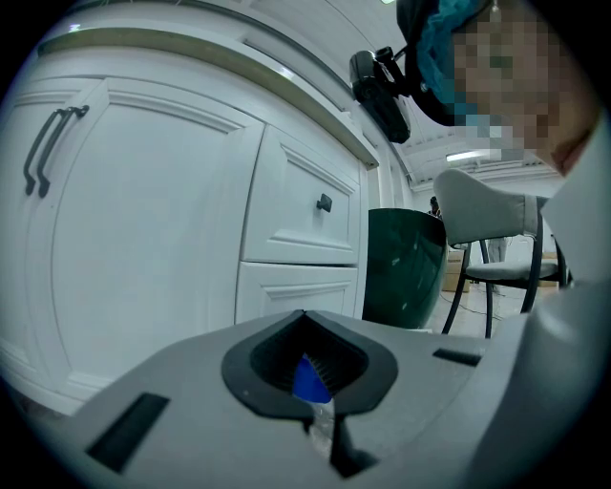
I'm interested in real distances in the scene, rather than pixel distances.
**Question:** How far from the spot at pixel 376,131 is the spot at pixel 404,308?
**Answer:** about 2860 millimeters

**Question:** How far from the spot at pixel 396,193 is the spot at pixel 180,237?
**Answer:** about 3656 millimeters

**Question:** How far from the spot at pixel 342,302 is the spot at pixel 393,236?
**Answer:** about 496 millimeters

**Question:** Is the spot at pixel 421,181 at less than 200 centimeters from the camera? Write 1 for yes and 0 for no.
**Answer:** 0

